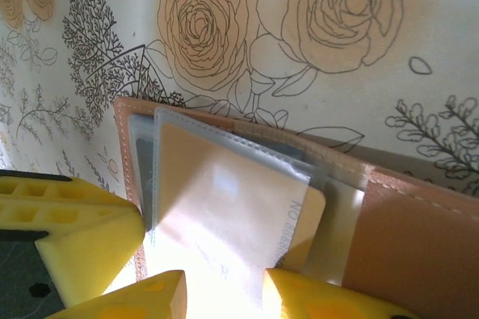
The end effector reaches the tan card at x=228, y=213 with its fingertips after moving 1 mm to the right, 18 mm up and 10 mm forward.
